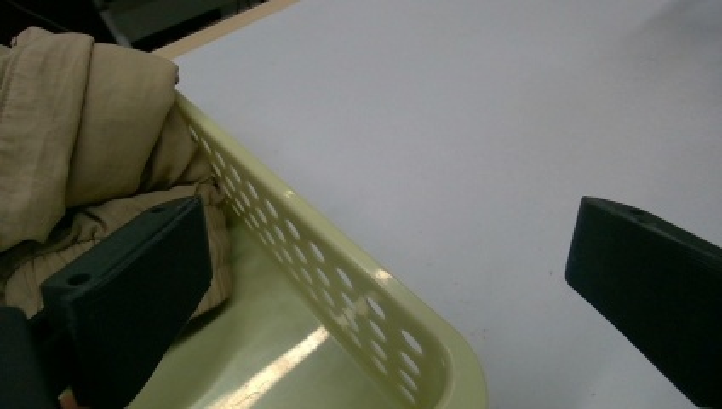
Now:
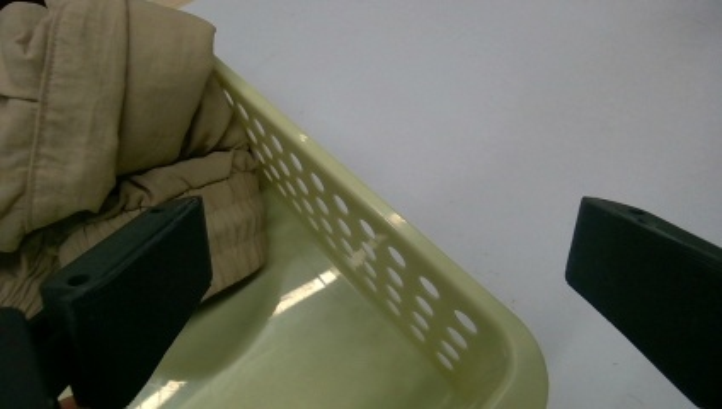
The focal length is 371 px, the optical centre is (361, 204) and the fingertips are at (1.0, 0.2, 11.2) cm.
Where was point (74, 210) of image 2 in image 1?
[18, 239]
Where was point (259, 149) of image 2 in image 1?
[224, 182]
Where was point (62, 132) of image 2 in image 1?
[10, 160]
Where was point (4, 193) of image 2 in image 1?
out of view
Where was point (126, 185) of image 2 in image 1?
[78, 216]
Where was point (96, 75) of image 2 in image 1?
[50, 107]
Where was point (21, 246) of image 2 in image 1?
out of view
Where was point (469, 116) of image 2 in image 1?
[440, 151]
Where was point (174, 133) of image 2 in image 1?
[131, 165]
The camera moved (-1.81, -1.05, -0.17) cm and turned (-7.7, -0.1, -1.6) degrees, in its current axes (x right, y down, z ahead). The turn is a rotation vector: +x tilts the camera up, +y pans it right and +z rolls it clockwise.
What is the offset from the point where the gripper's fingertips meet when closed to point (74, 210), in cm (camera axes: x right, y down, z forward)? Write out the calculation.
Match in image 1: (18, 239)
Lens distortion: small
Without the rotation = (18, 239) rotated by (7.7, 0.1, 1.6) degrees = (20, 179)
Shift in x = 20 - 74 = -54 px
Pixels from centre = 20 - 361 = -341 px
Depth = (focal length * move right - pixels from centre * move ahead) / shift = (371 * (-1.81) - (-341) * (-0.17)) / (-54) = (-671.51 - 57.97) / (-54) = -729.48 / (-54) = 13.5 cm
Right of the camera ~ -10.6 cm
Down from the camera ~ 0.2 cm
Offset = (right, down, depth) - fingertips = (-10.6, 0.2, 13.5) - (1.0, 0.2, 11.2) = (-11.6, 0.0, 2.3) cm
Between the fingers? no
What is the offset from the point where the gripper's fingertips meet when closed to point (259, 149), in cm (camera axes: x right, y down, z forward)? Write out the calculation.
Match in image 1: (224, 182)
Lens distortion: small
Without the rotation = (224, 182) rotated by (7.7, 0.1, 1.6) degrees = (224, 127)
Shift in x = 224 - 259 = -35 px
Pixels from centre = 224 - 361 = -137 px
Depth = (focal length * move right - pixels from centre * move ahead) / shift = (371 * (-1.81) - (-137) * (-0.17)) / (-35) = (-671.51 - 23.29) / (-35) = -694.8 / (-35) = 19.9 cm
Right of the camera = (x - centre x) * depth / focal length = (259 - 361) * 19.9 / 371 = -5.5 cm
Down from the camera = (y - centre y) * depth / focal length = (149 - 204) * 19.9 / 371 = -3.0 cm
Offset = (right, down, depth) - fingertips = (-5.5, -3.0, 19.9) - (1.0, 0.2, 11.2) = (-6.5, -3.2, 8.7) cm
Between the fingers? no
